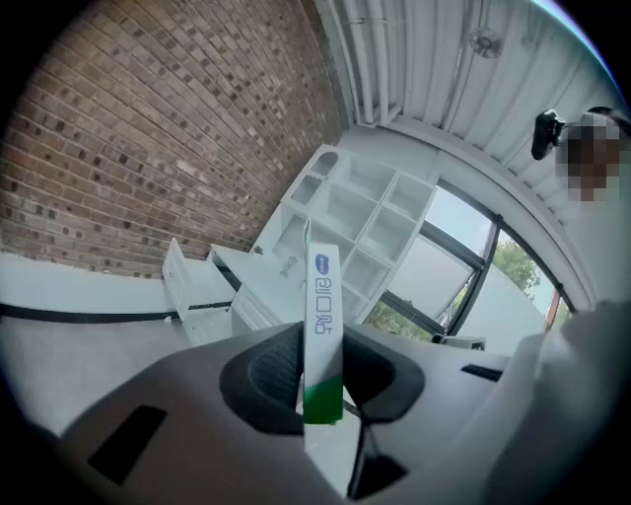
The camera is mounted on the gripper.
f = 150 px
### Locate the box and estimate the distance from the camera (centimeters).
(324, 326), 9 cm

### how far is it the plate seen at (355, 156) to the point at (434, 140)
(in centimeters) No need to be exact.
No plate in view.

